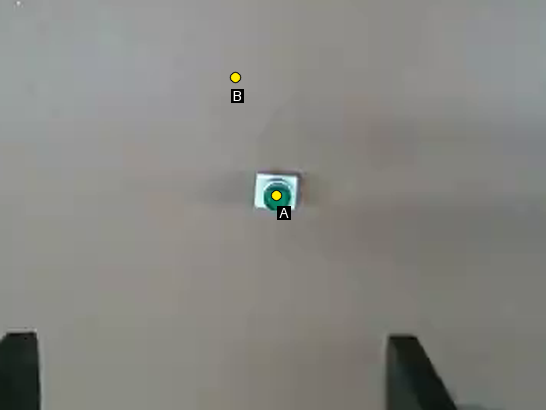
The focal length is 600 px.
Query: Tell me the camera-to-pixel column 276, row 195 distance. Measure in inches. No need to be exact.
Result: 20
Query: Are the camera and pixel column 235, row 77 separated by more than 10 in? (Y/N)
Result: Y
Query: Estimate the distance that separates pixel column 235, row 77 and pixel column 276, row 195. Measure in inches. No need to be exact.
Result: 5
